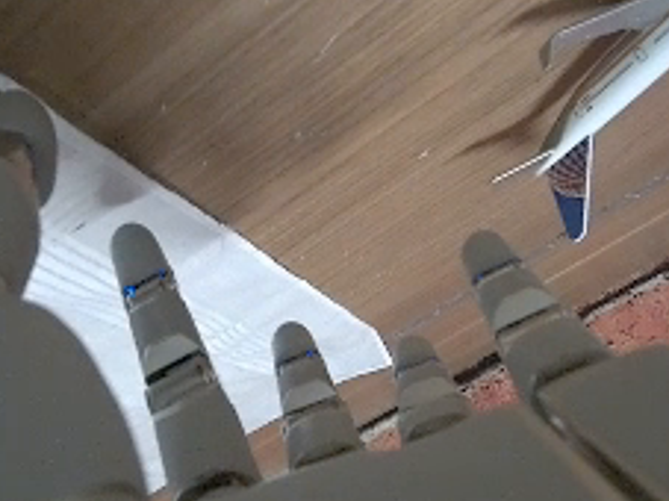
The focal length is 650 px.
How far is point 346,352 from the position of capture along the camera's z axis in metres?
0.455

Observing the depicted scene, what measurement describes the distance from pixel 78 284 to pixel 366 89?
4.64 inches

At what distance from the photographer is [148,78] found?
0.547 feet

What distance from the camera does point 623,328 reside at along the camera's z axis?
71.2cm

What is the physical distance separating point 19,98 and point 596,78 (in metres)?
0.213

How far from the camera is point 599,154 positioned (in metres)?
0.377

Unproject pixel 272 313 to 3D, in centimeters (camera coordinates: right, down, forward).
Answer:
(-3.4, 3.0, 33.4)

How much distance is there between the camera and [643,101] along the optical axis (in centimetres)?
34.5

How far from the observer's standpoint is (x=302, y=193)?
0.254 meters

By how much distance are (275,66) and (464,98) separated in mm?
93

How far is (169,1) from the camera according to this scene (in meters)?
0.151

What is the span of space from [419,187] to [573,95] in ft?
0.217

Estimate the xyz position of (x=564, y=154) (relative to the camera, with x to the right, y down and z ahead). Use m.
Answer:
(0.089, -0.035, 0.286)

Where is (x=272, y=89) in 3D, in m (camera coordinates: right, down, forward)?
(-0.020, -0.043, 0.196)

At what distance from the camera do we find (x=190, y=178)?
21.0 cm

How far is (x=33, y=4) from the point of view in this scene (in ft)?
0.438
